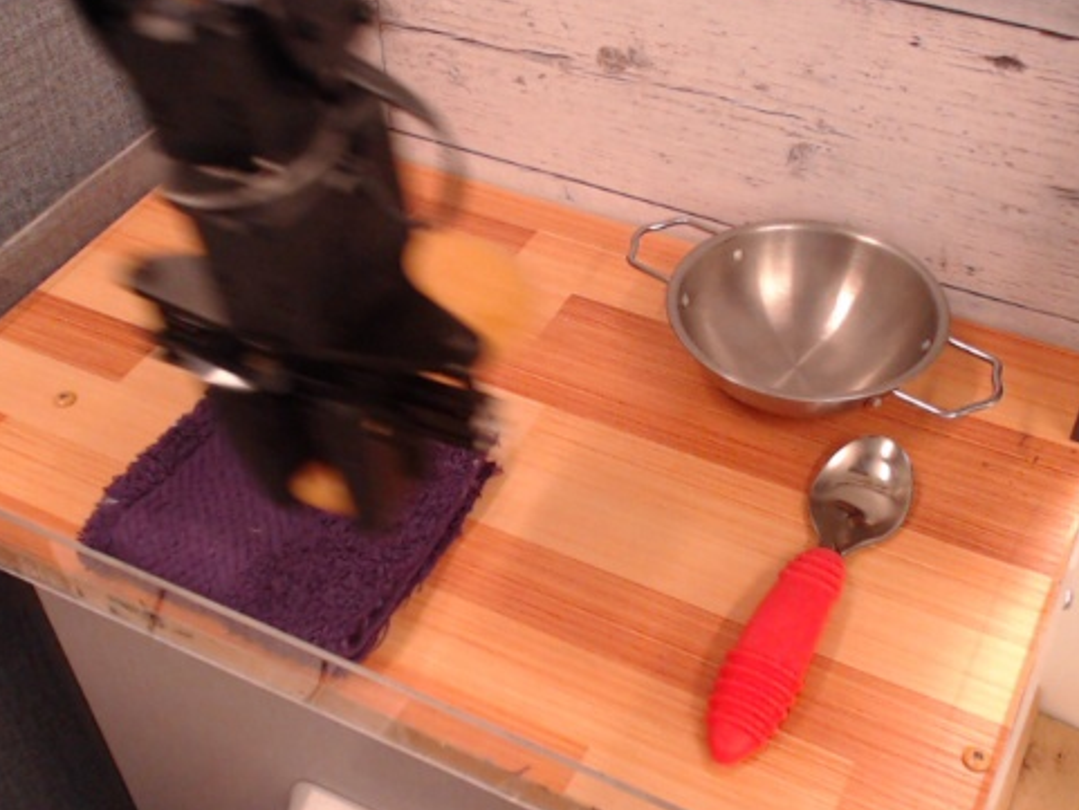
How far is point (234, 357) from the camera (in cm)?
33.5
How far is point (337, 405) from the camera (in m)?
0.318
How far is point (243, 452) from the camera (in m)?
0.353
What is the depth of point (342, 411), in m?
0.318
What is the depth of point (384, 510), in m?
0.343
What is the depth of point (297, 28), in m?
0.263
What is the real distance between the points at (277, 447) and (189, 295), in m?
0.048
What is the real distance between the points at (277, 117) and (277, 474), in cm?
11.1
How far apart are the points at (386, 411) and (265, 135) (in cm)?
7.4
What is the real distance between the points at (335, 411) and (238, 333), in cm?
2.9
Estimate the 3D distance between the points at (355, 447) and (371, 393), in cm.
1.6
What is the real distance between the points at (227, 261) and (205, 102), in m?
0.042
